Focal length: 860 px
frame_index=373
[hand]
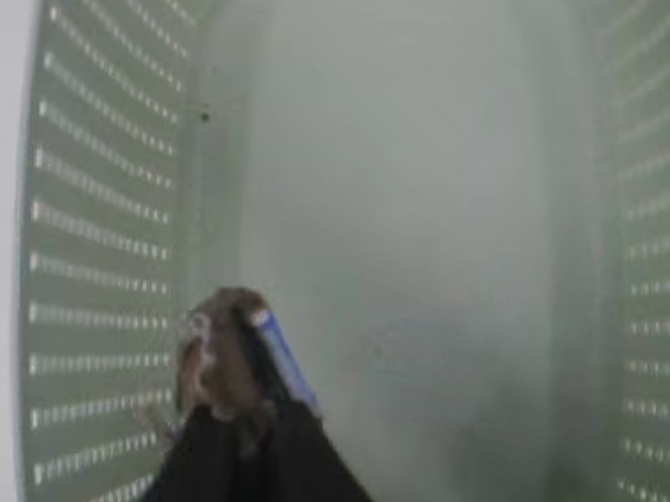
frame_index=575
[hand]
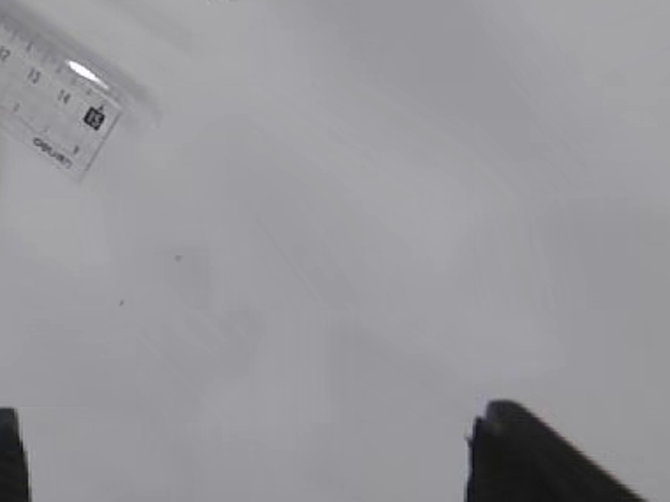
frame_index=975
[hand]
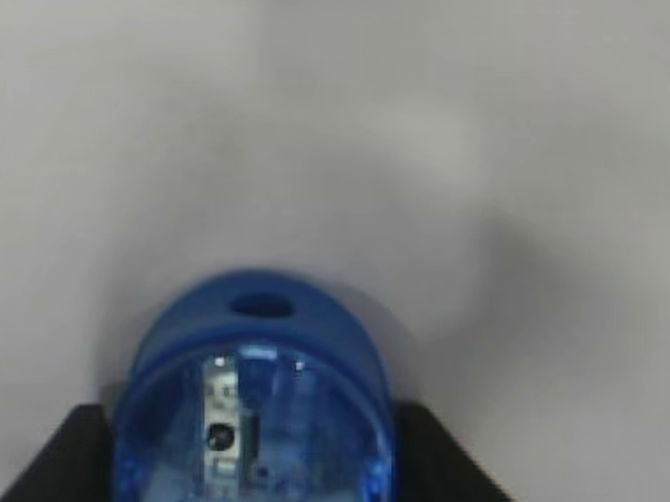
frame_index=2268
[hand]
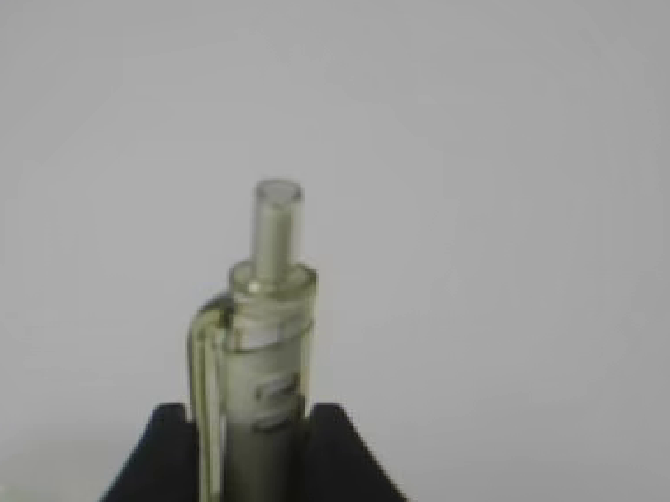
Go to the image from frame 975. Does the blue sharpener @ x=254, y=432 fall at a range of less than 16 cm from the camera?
Yes
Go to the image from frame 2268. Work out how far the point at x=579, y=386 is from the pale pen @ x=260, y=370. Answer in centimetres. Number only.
32.5
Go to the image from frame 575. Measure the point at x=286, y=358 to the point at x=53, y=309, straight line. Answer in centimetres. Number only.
7.5
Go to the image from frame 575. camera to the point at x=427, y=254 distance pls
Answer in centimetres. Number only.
26.0
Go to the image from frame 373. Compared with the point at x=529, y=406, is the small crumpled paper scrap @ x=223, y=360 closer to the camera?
Yes
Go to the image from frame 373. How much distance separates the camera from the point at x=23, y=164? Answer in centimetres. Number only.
18.1
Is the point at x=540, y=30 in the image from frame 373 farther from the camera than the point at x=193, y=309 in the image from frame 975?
Yes
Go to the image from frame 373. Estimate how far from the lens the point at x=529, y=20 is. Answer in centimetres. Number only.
26.7
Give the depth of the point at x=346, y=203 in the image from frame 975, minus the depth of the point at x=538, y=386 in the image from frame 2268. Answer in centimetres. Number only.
-30.0
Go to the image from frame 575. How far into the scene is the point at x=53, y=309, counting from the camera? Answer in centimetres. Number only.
26.6
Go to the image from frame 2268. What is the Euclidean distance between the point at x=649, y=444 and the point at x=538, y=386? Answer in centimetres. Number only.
5.3
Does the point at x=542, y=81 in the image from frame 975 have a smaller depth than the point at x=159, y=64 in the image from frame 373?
Yes
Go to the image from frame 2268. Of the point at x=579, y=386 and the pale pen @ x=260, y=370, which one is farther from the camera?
point at x=579, y=386
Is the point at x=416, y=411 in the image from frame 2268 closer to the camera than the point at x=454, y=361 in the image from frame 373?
No
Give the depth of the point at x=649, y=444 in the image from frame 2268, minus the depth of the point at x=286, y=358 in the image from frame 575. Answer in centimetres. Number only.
10.4
